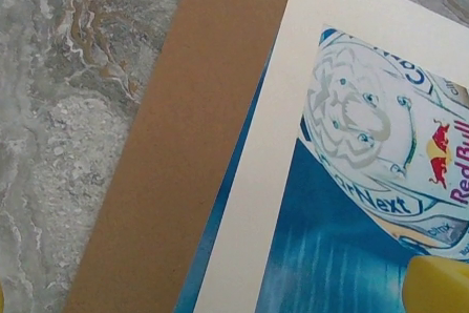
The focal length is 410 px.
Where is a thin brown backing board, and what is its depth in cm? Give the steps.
Location: (189, 121)
Edges: (124, 149), (219, 184)
Span in pixels = √((219 − 124)² + (184 − 149)²) = 101 px
True span ≈ 4.7 cm
Distance from the camera = focal length × true span ÷ span in pixels = 410 × 4.7 ÷ 101 = 19.1 cm
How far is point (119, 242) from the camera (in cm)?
16.9
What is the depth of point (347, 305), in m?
0.182
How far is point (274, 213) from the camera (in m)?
0.191
